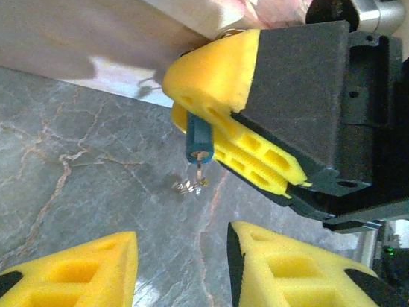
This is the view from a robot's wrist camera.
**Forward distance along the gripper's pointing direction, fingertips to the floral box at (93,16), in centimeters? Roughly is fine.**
4 centimeters along the approach axis.

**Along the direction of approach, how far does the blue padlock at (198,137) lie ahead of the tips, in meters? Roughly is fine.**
Estimated 0.03 meters.

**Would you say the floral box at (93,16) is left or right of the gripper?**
Hmm, left.

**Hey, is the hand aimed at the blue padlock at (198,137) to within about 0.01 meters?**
Nope

